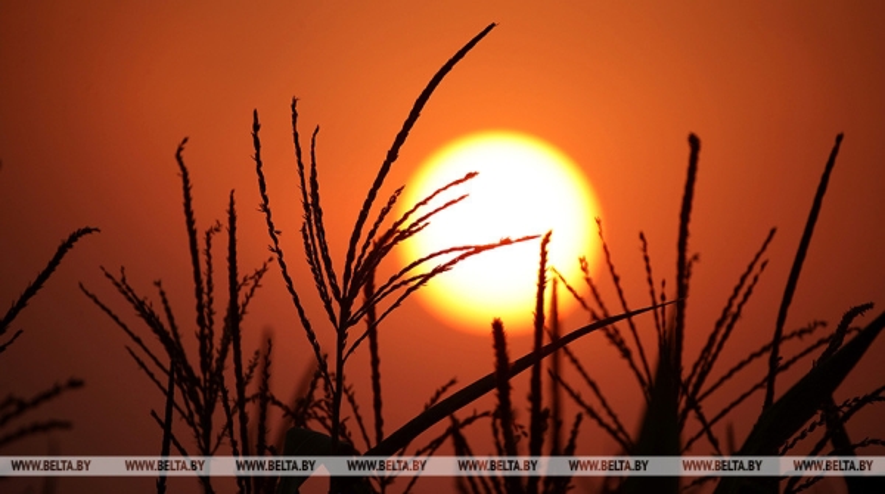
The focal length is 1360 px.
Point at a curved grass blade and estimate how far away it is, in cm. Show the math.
Pixel: (484, 388)
Edge pixels: (366, 453), (670, 303)
Size in pixels = sqrt((670 - 366)^2 + (453 - 303)^2) = 339 px
Real size: about 29.0 cm
Depth = focal length * real size / size in pixels = 1360 * 29.0 / 339 = 116.3 cm
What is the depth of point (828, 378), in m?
1.071
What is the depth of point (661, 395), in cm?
107.8
